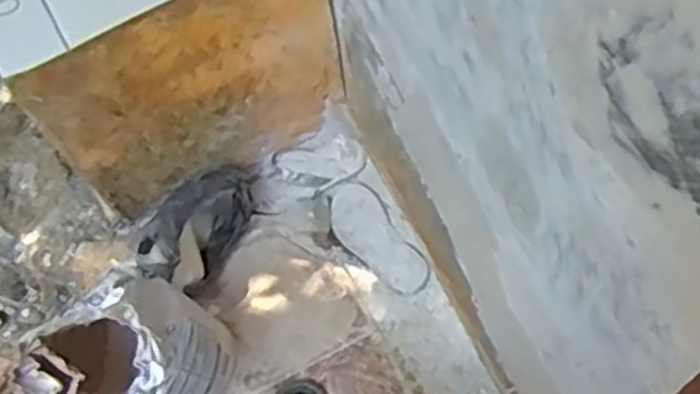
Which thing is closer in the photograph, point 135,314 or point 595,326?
point 595,326

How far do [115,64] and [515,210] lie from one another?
690 millimetres

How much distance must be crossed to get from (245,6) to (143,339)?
545 millimetres

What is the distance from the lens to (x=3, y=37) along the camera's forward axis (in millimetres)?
1205

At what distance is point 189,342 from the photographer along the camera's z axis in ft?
4.276

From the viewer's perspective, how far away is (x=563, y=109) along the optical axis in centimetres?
71.7

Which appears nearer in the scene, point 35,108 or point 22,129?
point 35,108

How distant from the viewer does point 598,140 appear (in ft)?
2.204

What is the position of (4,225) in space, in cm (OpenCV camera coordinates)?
(-78.5, 6.9, 187.0)

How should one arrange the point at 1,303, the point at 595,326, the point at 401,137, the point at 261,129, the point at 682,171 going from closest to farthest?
1. the point at 682,171
2. the point at 595,326
3. the point at 401,137
4. the point at 261,129
5. the point at 1,303

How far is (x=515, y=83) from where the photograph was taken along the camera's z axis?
31.44 inches

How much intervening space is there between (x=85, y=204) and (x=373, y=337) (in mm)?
725

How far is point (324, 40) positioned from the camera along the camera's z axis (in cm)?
148.3

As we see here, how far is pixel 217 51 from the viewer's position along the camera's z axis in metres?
1.359

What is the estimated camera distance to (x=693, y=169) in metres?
0.548

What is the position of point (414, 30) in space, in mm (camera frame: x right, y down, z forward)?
(85, -214, 1025)

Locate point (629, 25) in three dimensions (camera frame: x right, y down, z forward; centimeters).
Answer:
(19.8, -12.1, 54.8)

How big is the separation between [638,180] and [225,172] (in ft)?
3.826

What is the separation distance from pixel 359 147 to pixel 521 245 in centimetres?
78.5

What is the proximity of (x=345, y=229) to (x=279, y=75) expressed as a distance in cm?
36.1

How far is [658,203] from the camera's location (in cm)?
61.9

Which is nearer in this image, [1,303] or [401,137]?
[401,137]

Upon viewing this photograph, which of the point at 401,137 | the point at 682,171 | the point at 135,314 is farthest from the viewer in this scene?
the point at 401,137
